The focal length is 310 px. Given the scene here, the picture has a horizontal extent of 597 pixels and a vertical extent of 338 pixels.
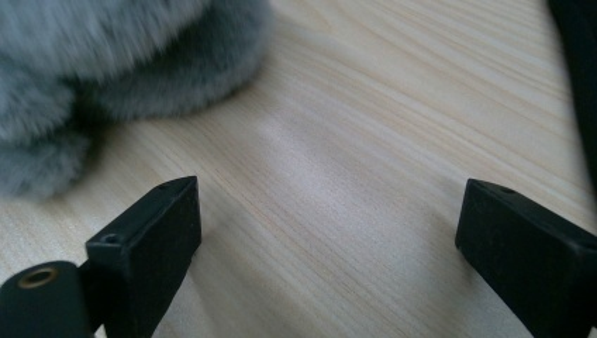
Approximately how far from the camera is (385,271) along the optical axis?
0.098 m

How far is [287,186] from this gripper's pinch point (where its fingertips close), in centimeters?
1.3

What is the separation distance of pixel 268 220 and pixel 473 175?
0.078 m

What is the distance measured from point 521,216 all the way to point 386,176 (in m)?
0.051

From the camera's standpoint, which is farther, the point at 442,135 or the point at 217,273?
the point at 442,135

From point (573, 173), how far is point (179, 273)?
0.140 m

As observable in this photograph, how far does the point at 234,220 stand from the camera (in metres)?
0.105

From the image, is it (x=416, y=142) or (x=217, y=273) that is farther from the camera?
(x=416, y=142)

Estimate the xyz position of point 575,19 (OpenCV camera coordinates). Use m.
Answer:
(0.134, -0.072, 0.147)

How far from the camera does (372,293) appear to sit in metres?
0.094

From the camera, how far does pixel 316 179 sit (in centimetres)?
11.2

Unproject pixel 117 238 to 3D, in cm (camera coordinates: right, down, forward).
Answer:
(-3.3, 1.3, 5.6)

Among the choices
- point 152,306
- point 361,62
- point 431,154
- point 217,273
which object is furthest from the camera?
point 361,62

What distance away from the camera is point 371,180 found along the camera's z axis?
112mm

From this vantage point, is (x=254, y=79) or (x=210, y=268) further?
(x=254, y=79)

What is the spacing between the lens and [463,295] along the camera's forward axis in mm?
94

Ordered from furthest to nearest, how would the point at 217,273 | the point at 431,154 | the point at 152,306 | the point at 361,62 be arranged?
the point at 361,62 → the point at 431,154 → the point at 217,273 → the point at 152,306

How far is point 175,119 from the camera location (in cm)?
12.5

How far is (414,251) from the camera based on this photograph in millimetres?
101

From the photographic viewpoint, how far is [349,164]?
0.116m

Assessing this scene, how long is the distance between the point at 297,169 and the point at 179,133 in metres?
0.050

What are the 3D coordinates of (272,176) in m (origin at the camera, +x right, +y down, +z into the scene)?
(-0.009, 0.003, 0.113)

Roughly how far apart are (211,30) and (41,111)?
6.1 centimetres

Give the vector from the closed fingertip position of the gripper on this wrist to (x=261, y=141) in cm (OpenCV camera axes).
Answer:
(-2.3, -1.7, 0.8)

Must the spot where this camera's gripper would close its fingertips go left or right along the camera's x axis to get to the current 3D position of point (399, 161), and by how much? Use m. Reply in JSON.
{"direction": "right", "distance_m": 0.030}

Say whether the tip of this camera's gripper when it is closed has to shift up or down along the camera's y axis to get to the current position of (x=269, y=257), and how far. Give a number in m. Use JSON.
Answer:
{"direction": "down", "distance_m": 0.022}

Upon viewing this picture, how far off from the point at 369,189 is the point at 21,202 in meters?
0.124
